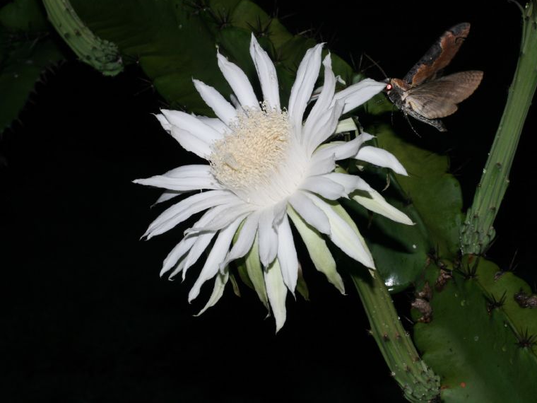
Question: Give me the range from the camera to the white petal at (186, 210). (in mm)
Answer: 491

Question: how far is it the white petal at (186, 210) to the flower petal at (304, 86)
(in mm)
Answer: 89

Question: closer to camera: the spot at pixel (95, 56) or the white flower?
Answer: white flower

Question: Camera distance of the flower petal at (304, 86) in mm?
Answer: 492

Question: how far away is the flower center from the camera in this shot
(in mm)
Answer: 507

Question: Looking at this photo, what's the depth of the spot at pixel (112, 3) in mm?
Answer: 637

